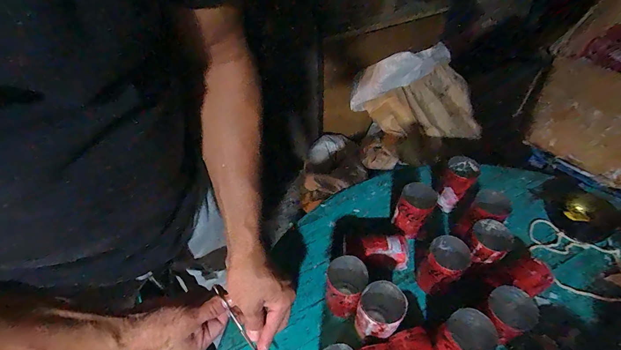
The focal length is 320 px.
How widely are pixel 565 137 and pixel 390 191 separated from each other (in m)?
0.36

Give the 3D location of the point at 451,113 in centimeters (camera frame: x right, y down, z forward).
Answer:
(51.6, -22.5, 115.5)

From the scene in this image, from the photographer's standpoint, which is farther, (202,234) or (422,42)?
(422,42)

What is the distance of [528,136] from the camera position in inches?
28.34

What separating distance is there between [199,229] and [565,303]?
0.56 meters

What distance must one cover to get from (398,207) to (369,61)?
89.6 centimetres

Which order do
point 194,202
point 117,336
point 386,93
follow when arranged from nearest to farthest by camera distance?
point 117,336, point 194,202, point 386,93

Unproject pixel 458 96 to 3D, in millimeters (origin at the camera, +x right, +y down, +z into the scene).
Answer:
(535, -284, 1141)

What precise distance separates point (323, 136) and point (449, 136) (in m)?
0.46

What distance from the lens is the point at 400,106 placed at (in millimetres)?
1209

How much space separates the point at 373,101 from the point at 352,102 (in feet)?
0.28

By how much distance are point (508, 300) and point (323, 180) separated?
2.581 ft

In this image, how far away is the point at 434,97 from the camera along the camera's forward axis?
44.63 inches

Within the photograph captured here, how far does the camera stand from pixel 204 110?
0.38m

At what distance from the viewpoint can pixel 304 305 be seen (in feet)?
1.55

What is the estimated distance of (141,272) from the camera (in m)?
0.43

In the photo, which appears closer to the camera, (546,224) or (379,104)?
(546,224)

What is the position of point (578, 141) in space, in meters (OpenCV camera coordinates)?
(0.503, -0.062, 0.593)

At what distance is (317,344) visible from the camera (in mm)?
437

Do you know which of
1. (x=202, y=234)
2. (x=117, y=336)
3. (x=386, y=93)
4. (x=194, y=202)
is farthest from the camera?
(x=386, y=93)

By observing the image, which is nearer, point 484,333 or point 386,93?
point 484,333

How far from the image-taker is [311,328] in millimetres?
451

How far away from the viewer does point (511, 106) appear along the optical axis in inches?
32.73
